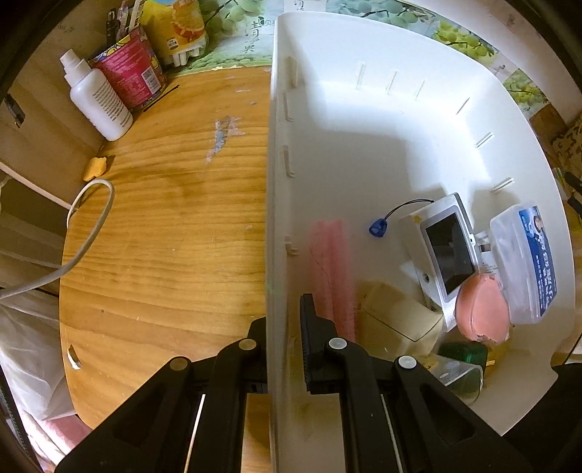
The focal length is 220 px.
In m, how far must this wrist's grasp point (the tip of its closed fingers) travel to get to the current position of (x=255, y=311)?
0.032

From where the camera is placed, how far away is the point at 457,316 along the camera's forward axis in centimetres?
11.5

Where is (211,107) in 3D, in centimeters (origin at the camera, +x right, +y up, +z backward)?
(-8.2, 14.0, -18.9)

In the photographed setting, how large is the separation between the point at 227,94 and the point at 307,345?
0.241 meters

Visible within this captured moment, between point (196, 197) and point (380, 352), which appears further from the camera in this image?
point (196, 197)

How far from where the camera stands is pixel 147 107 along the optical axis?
0.633 ft

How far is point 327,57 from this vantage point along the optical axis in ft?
0.528

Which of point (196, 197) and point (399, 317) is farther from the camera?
point (196, 197)

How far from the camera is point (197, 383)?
0.204 feet

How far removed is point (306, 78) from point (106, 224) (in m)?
0.248

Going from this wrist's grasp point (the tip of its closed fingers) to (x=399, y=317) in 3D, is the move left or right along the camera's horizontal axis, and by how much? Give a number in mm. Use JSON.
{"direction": "right", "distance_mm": 66}

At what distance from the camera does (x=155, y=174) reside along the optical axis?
0.171 m

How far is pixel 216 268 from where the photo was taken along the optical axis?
153 mm

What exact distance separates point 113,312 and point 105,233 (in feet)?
0.244

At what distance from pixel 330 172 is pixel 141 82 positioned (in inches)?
9.43

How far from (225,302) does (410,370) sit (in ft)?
0.406

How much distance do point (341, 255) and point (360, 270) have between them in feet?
0.074

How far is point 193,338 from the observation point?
14.1 centimetres

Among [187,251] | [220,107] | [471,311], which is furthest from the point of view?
[220,107]

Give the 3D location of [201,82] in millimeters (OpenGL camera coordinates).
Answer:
(-108, 195, -201)

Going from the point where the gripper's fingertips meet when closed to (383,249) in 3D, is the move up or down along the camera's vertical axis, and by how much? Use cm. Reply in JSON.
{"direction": "up", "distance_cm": 3.0}

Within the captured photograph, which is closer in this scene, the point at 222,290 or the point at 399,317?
the point at 399,317

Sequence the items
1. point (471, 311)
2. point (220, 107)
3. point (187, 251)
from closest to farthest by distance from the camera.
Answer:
1. point (471, 311)
2. point (187, 251)
3. point (220, 107)

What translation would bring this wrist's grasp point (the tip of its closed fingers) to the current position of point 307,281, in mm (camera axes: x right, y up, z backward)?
(11, 10, -18)

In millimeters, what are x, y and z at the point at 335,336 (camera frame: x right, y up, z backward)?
(18, -38, -85)

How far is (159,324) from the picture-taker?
0.467 ft

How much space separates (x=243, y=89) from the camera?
0.642 ft
